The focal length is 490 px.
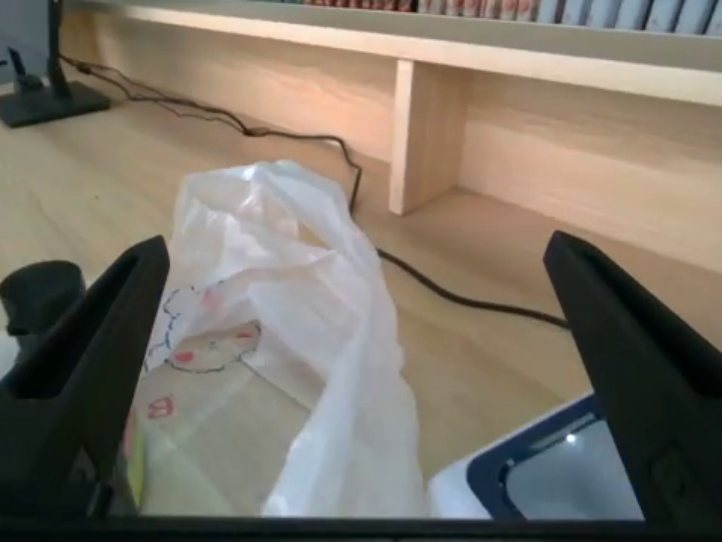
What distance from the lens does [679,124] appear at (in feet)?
1.45

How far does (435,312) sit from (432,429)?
0.12 meters

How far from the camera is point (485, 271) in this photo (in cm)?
46.0

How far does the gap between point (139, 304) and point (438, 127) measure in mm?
480

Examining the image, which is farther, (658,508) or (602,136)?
(602,136)

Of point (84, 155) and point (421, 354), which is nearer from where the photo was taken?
point (421, 354)

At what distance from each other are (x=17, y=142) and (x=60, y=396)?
82.8 centimetres

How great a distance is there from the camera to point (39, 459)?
0.06 metres

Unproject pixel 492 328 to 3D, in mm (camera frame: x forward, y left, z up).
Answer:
(387, -100, -45)

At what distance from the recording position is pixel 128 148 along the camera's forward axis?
0.70 meters

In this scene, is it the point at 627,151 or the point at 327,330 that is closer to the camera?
the point at 327,330

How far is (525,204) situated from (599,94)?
0.436ft

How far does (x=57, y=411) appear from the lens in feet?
0.22

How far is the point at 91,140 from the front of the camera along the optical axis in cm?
73.1

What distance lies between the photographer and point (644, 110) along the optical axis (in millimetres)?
457

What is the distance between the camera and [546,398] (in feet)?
1.04

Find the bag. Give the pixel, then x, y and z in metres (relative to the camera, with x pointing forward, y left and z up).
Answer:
(295, 347), at (0.323, 0.044, -0.050)

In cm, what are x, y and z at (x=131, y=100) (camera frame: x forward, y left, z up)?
(96.7, 47.1, 35.0)
